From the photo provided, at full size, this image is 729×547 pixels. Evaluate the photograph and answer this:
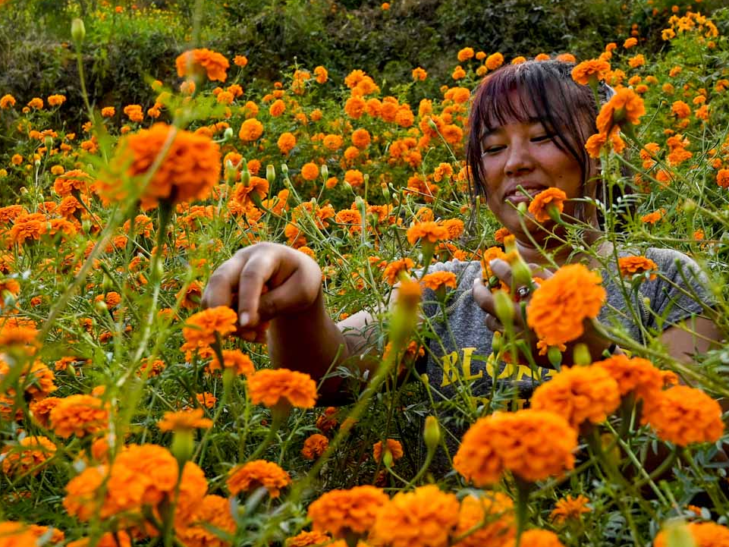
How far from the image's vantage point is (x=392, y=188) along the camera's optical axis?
120 inches

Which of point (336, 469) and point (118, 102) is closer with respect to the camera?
point (336, 469)

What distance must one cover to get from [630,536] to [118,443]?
568 millimetres

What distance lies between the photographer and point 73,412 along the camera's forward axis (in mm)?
900

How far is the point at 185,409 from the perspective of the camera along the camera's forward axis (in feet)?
4.60

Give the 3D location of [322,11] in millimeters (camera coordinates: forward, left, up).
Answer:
(6822, 331, 2011)

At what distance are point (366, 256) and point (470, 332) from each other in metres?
0.40

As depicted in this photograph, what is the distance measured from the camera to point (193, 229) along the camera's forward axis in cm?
231

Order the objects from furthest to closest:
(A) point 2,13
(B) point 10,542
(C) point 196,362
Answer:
(A) point 2,13
(C) point 196,362
(B) point 10,542

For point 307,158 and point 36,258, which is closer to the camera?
point 36,258

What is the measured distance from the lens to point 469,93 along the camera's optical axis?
148 inches

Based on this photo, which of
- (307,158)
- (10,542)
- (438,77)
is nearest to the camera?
(10,542)

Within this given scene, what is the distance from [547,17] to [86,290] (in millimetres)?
4973

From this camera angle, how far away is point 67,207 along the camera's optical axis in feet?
6.33

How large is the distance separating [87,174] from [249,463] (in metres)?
1.07

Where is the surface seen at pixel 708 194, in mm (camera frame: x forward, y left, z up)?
(2222, -865, 196)

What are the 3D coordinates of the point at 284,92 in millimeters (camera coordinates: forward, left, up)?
(4375, 401, 898)

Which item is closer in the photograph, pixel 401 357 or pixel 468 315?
pixel 401 357

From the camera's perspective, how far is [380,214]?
85.3 inches

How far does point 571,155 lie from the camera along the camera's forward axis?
1959 millimetres

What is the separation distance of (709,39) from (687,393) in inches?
144

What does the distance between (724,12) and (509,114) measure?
2.90 meters

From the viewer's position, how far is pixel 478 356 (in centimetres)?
145
